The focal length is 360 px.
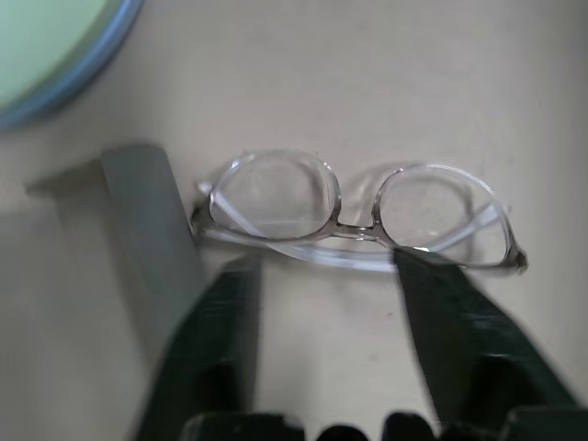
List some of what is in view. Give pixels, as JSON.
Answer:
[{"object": "glasses", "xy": [357, 232]}]

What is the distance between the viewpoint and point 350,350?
157 millimetres

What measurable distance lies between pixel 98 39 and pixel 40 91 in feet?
0.120

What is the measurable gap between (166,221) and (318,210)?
0.066 m

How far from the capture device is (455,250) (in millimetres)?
151

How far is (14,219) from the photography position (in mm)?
176

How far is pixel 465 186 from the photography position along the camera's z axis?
0.151 metres

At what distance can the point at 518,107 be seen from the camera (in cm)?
15.0

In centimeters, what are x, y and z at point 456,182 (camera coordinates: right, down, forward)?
(6.8, -1.7, 15.2)

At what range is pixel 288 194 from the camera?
16.5 cm

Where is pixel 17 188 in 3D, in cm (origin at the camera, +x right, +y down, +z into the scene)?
(-13.5, -1.6, 17.5)

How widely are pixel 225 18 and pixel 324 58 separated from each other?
5.1cm

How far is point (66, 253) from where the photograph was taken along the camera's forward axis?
17.3 centimetres

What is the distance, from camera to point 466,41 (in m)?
0.154

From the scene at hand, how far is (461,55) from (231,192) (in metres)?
0.117
